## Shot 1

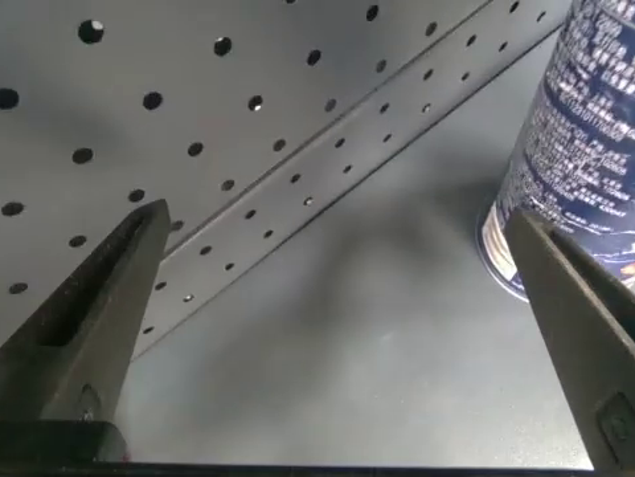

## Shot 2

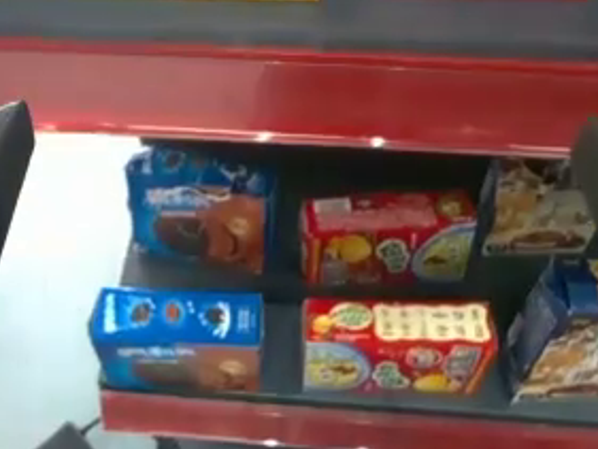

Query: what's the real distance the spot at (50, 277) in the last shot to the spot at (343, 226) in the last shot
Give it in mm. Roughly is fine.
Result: 791 millimetres
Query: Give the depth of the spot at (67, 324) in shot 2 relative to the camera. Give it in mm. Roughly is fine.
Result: 1170 millimetres
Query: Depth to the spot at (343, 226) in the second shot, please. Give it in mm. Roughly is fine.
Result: 592 millimetres
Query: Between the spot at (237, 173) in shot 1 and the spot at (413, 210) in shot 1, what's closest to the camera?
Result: the spot at (237, 173) in shot 1
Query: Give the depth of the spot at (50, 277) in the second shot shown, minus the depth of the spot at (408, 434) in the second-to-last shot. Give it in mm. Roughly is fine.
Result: 1042 millimetres
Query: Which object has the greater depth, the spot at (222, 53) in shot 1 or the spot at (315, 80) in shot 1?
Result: the spot at (315, 80) in shot 1
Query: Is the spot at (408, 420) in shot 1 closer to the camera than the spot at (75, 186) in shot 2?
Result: yes
